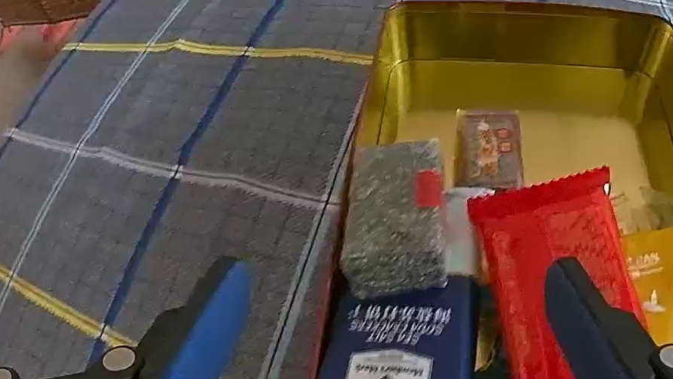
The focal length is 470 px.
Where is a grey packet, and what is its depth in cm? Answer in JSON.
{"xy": [395, 216], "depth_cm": 16.7}
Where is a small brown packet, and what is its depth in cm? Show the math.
Pixel: (490, 148)
Endpoints: (458, 149), (521, 149)
Size in pixels = 521 − 458 = 63 px
True size ≈ 3.1 cm
Distance = focal length × true size ÷ size in pixels = 470 × 3.1 ÷ 63 = 23.1 cm
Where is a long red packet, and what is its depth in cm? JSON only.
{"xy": [527, 300], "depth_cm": 15.5}
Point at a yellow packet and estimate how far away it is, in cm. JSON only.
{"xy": [660, 284], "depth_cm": 15.5}
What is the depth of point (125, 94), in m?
0.319
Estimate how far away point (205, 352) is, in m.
0.081
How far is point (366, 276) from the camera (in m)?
0.166
